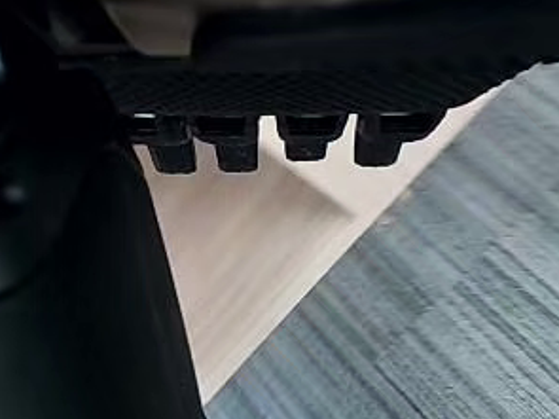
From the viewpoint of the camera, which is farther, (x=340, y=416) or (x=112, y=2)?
(x=340, y=416)

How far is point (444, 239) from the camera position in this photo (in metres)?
0.63

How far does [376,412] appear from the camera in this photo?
2.010 feet

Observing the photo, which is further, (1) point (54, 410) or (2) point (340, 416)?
(2) point (340, 416)

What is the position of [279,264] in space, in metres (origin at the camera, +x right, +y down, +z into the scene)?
(0.000, 0.064, 0.660)

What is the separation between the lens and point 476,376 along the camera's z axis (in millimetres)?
577

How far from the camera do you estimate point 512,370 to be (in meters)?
0.56

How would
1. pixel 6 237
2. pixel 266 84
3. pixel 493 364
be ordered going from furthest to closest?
1. pixel 493 364
2. pixel 266 84
3. pixel 6 237

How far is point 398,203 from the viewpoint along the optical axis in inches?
26.32

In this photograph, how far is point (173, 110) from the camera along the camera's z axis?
0.257 ft

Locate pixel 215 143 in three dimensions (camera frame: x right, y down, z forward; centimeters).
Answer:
(-1.3, -1.3, 11.9)

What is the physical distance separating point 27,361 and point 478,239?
616 mm

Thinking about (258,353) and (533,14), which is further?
(258,353)

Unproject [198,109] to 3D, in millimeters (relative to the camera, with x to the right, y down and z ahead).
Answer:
(-11, -13, 78)

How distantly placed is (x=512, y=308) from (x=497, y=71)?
0.57 meters

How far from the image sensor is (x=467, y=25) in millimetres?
58

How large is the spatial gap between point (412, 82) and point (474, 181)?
601 millimetres

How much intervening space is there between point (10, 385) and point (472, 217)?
0.62m

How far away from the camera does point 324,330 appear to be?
2.187 ft

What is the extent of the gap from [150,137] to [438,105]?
0.172ft

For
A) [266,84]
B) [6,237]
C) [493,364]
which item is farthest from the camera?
[493,364]

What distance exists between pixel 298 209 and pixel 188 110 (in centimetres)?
58.8

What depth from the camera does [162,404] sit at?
0.202ft
